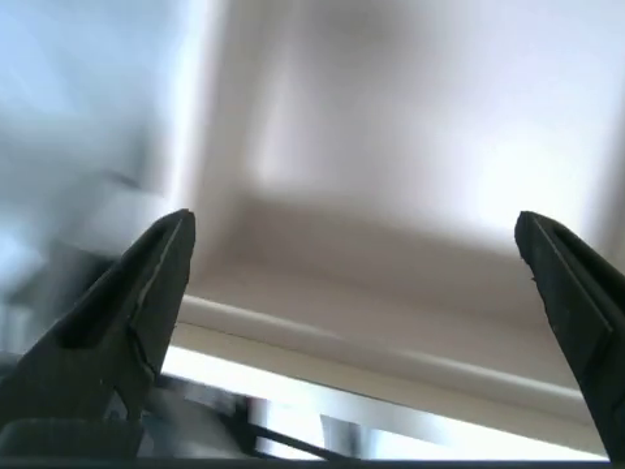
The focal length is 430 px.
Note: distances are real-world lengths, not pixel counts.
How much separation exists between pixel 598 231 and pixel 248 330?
0.310m

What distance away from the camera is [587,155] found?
361 mm

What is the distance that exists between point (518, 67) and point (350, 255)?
0.226 meters

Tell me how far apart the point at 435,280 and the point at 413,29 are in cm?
22.8

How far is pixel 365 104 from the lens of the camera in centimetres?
39.0

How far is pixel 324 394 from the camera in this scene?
23.9 cm

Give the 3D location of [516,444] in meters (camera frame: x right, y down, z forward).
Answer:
(0.112, 0.116, 0.228)

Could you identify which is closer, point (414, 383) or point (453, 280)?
point (414, 383)

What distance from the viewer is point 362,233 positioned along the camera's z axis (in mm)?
399

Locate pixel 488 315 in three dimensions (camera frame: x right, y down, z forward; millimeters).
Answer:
(161, 74, 381)

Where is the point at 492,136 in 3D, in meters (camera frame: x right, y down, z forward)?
(0.163, -0.089, 0.377)

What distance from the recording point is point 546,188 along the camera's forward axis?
14.58 inches

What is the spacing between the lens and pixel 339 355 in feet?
0.887

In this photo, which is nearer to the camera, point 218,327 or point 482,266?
point 218,327

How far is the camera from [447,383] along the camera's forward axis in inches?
10.28

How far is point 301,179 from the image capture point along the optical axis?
40.2 centimetres

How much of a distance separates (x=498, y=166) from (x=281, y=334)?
9.77 inches

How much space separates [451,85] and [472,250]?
151mm

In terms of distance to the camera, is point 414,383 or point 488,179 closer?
point 414,383

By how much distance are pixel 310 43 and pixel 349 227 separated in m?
0.172

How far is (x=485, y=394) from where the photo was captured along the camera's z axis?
262 mm
